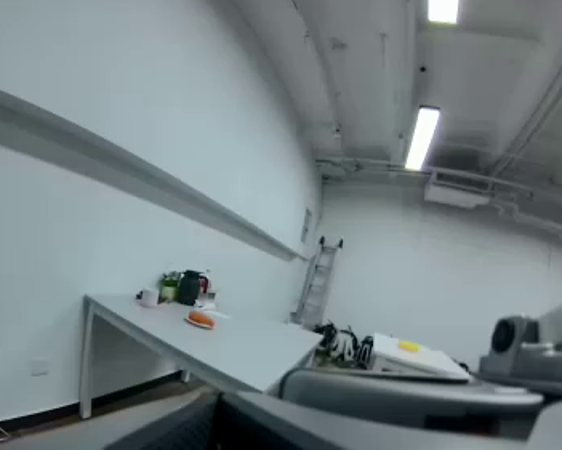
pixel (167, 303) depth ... 121cm
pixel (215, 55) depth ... 151cm
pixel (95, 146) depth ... 91cm
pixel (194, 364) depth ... 64cm
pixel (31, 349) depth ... 59cm
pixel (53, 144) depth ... 73cm
